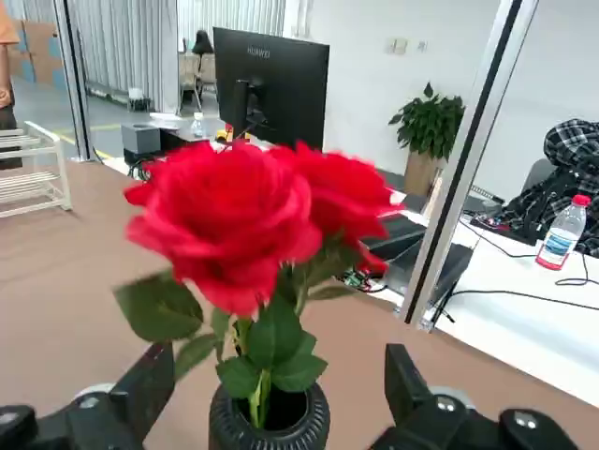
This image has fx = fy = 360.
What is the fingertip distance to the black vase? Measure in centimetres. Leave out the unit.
13
